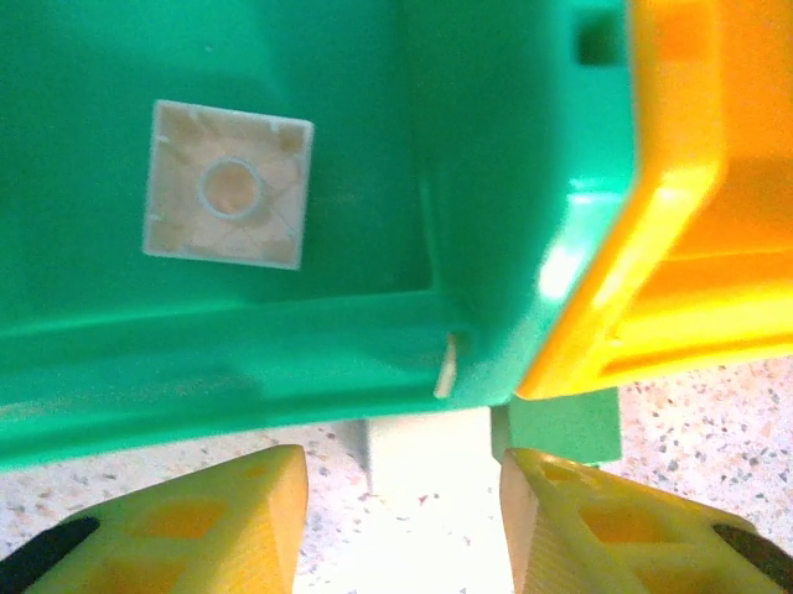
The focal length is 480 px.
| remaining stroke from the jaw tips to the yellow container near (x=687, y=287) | 2.0 cm |
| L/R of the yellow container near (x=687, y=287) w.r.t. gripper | right |
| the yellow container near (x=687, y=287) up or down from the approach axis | up |
